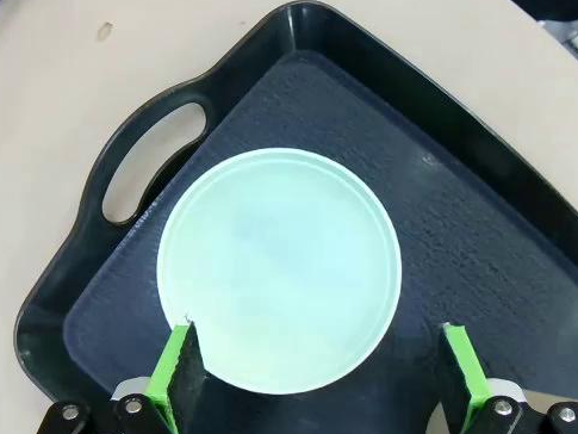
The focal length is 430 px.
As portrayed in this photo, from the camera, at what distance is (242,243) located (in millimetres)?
195

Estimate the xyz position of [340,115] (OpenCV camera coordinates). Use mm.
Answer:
(32, -65, 268)

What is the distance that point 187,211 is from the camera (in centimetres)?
19.5

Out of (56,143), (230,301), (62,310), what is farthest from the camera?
(56,143)

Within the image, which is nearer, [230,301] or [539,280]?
[230,301]

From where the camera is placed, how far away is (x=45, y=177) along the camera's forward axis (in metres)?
0.248

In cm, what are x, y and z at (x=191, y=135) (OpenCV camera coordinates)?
(-6.1, -5.0, 25.9)

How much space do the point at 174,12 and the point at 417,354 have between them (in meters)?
0.279

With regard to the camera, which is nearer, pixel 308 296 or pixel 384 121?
pixel 308 296

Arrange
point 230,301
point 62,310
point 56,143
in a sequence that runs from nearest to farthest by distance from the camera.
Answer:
point 230,301
point 62,310
point 56,143

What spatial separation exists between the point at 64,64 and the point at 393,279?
25.4 centimetres

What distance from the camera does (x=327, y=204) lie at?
20.1 centimetres

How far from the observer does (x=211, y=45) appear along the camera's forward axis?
0.886 ft

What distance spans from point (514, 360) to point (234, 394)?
0.184 m

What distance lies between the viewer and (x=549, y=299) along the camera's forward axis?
0.858 ft

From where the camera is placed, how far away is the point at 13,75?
0.840 ft

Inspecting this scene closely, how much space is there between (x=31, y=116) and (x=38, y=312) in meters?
0.132

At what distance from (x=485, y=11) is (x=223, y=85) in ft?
0.729

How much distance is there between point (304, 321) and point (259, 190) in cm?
6.4

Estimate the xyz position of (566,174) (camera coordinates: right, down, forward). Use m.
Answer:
(0.211, -0.032, 0.280)

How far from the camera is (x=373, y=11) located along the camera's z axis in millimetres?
286

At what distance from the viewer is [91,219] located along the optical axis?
8.76 inches

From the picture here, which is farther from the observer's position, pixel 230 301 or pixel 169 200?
pixel 169 200
